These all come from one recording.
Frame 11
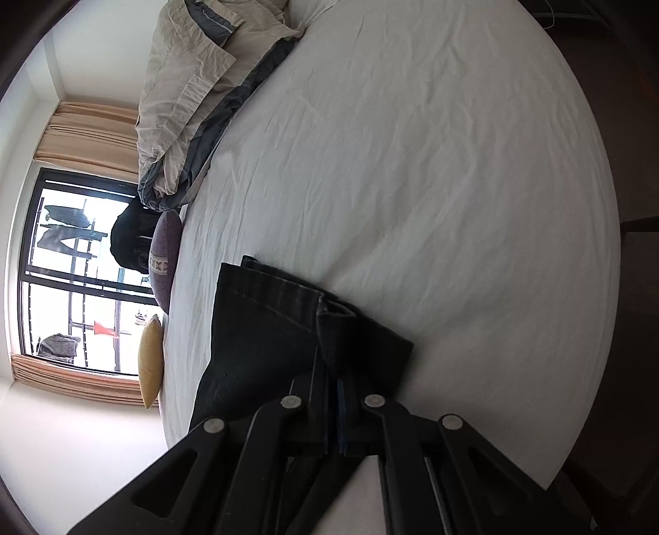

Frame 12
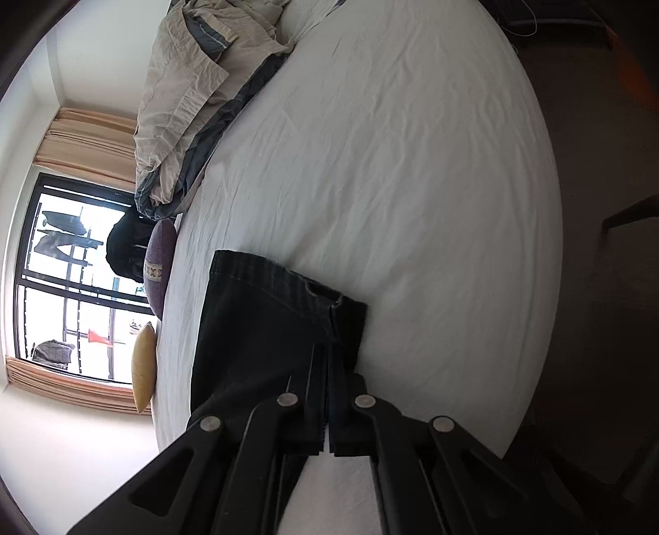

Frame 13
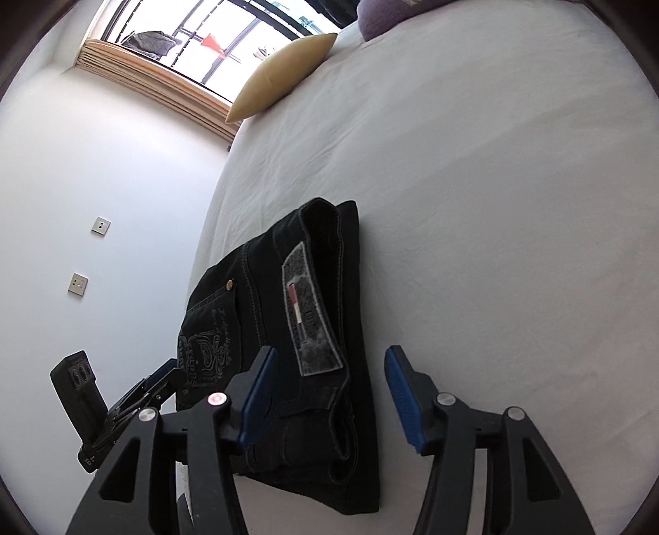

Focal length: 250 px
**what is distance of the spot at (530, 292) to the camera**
109 millimeters

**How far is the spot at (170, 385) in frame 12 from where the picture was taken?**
531 millimeters

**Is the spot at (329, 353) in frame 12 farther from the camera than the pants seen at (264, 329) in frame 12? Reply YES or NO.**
NO

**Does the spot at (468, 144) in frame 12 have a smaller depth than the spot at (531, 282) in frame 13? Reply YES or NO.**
YES

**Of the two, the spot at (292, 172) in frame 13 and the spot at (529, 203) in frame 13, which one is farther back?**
The spot at (292, 172) in frame 13

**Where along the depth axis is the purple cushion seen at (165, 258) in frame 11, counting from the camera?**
840 millimeters

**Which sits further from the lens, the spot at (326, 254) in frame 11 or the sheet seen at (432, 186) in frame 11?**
The spot at (326, 254) in frame 11

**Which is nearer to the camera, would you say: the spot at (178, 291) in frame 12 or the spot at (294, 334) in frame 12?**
The spot at (294, 334) in frame 12

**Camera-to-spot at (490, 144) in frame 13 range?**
149 millimeters

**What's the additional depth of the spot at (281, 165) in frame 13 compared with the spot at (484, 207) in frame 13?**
224 millimeters

